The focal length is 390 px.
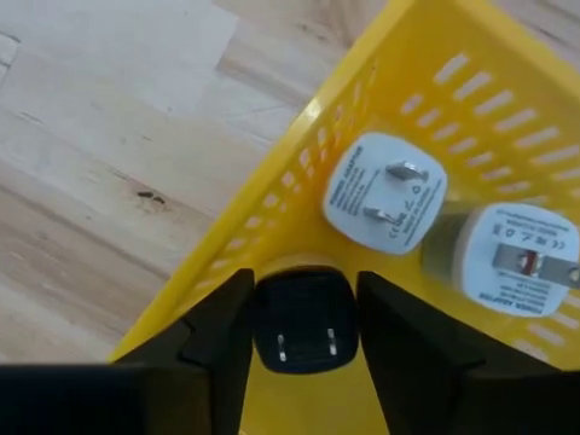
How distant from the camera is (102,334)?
0.484ft

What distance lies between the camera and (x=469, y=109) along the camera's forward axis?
0.364 feet

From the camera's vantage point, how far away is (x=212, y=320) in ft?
0.239

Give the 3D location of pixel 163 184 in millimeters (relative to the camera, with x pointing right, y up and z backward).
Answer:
(-47, 12, -144)

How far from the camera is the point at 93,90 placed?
0.468 feet

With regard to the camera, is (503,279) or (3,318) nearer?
(503,279)

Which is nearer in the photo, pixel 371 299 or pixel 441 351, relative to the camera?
pixel 441 351

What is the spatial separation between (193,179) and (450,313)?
0.348ft

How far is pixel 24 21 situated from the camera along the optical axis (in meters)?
0.141

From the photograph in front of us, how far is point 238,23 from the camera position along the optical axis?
0.463 ft

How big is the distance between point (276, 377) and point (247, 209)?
0.086 m

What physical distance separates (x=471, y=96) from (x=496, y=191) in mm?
43

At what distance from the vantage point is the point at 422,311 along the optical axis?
81 millimetres

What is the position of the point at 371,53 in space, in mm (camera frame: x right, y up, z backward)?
(17, 35, -86)

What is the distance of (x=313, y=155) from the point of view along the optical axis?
0.365ft

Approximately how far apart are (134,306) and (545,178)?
0.143 meters

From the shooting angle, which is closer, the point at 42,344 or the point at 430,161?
the point at 430,161

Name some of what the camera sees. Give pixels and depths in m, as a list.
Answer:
- black plug adapter [301,329]: 0.100 m
